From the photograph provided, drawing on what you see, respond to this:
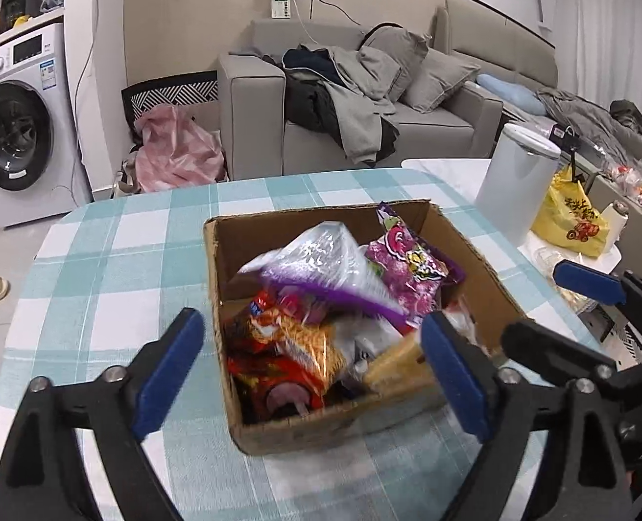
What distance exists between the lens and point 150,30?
4.014 ft

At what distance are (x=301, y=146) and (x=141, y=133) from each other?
3.970 ft

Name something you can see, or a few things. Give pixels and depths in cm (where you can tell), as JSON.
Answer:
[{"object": "yellow bread pack", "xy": [398, 364], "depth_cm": 20.6}, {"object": "white canister", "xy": [511, 187], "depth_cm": 62.1}, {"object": "checked cloth", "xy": [125, 266], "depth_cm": 38.5}, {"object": "purple candy bag", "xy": [408, 266], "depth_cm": 27.3}, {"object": "yellow bag", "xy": [569, 220], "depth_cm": 67.0}, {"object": "cardboard box", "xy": [217, 266]}]

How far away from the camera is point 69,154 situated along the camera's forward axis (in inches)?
43.75

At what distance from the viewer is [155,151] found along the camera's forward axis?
1.586 metres

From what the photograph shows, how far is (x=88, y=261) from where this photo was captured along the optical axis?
0.374 meters

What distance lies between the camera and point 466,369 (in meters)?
0.087

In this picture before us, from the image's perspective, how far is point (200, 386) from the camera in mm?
284

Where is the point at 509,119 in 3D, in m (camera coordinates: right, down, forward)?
(1.386, -0.982, 1.704)

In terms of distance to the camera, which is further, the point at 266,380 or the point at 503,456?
the point at 266,380

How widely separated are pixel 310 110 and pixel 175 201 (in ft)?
2.867

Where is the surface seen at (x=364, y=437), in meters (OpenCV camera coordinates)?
(0.044, 0.179, 0.265)

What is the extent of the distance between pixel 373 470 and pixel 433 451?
0.221 feet

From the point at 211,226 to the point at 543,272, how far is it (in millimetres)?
699

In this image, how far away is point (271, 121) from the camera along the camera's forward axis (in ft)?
3.873

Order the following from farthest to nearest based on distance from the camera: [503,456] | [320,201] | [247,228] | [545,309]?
[320,201], [545,309], [247,228], [503,456]

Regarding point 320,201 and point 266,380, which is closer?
point 266,380

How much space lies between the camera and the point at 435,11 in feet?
5.720
